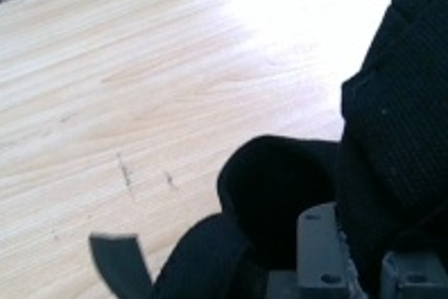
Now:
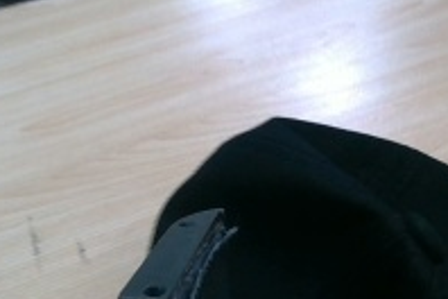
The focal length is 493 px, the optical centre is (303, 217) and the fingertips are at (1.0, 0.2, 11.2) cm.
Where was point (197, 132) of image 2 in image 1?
[268, 72]
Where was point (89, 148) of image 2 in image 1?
[166, 92]
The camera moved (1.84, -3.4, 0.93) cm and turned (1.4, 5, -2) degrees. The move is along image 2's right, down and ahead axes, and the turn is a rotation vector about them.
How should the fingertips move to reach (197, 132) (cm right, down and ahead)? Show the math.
In image 1: (268, 72)
Lens distortion: small
Without the rotation = (268, 72) rotated by (-1.4, -5, 2) degrees = (230, 82)
Parallax in y = 82 - 132 = -50 px
Pixels from centre = 82 - 217 = -135 px
Depth = (focal length × move down - pixels from centre × move ahead) / parallax = (493 × (-3.4) - (-135) × 0.93) / (-50) = (-1676.2 - (-125.55)) / (-50) = -1550.65 / (-50) = 31.0 cm
Right of the camera = (x - centre x) × depth / focal length = (197 - 303) × 31.0 / 493 = -6.7 cm
Down from the camera = (y - centre y) × depth / focal length = (132 - 217) × 31.0 / 493 = -5.3 cm
Offset = (right, down, depth) - fingertips = (-6.7, -5.3, 31.0) - (1.0, 0.2, 11.2) = (-7.7, -5.5, 19.8) cm
If I closed now, would that point be between the fingertips? no
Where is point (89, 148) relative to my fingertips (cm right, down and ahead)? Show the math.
In image 1: (166, 92)
Lens distortion: small
Without the rotation = (166, 92) rotated by (-1.4, -5, 2) degrees = (124, 96)
Parallax in y = 96 - 148 = -52 px
Pixels from centre = 96 - 217 = -121 px
Depth = (focal length × move down - pixels from centre × move ahead) / parallax = (493 × (-3.4) - (-121) × 0.93) / (-52) = (-1676.2 - (-112.53)) / (-52) = -1563.67 / (-52) = 30.1 cm
Right of the camera = (x - centre x) × depth / focal length = (89 - 303) × 30.1 / 493 = -13.1 cm
Down from the camera = (y - centre y) × depth / focal length = (148 - 217) × 30.1 / 493 = -4.2 cm
Offset = (right, down, depth) - fingertips = (-13.1, -4.2, 30.1) - (1.0, 0.2, 11.2) = (-14.1, -4.4, 18.9) cm
If I closed now, would that point be between the fingertips? no
